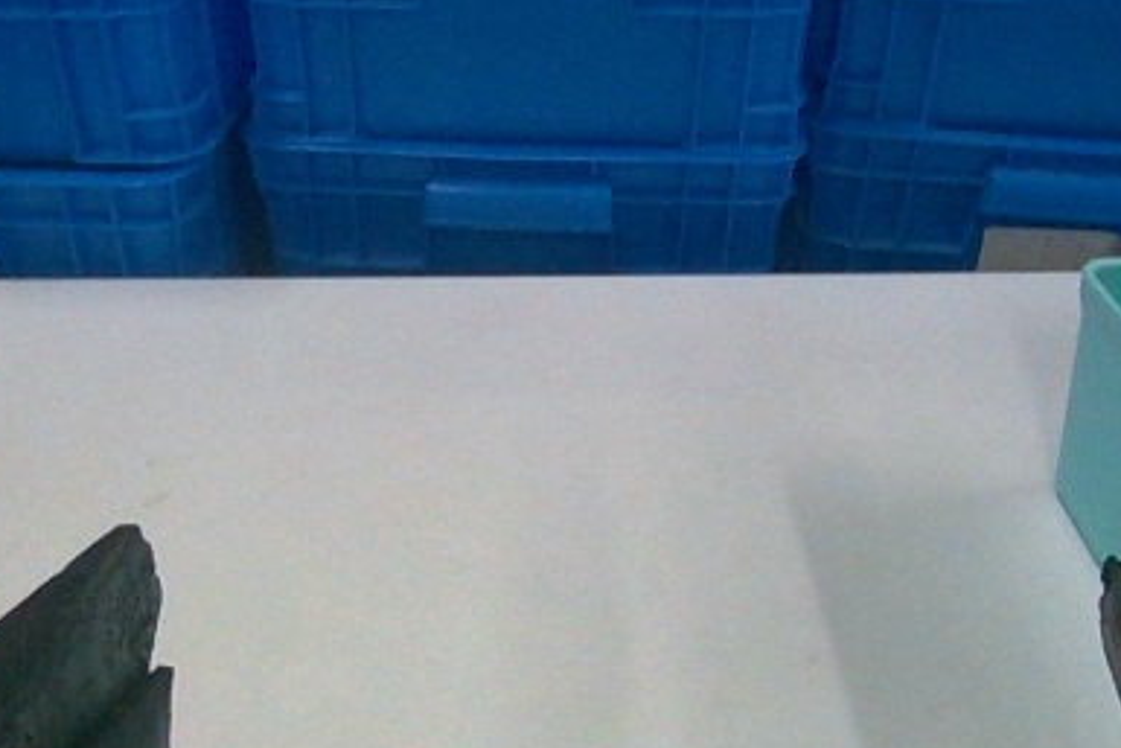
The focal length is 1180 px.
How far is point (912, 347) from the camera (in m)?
0.565
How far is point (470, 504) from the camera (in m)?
0.471
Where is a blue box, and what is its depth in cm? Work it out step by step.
Position in the image: (464, 211)
Opposite edges: (267, 202), (779, 215)
Size in pixels = sqrt((779 - 267)^2 + (215 - 202)^2) = 512 px
True size ≈ 28.7 cm
Depth = focal length * true size / size in pixels = 1180 * 28.7 / 512 = 66.1 cm
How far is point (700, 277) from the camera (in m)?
0.622
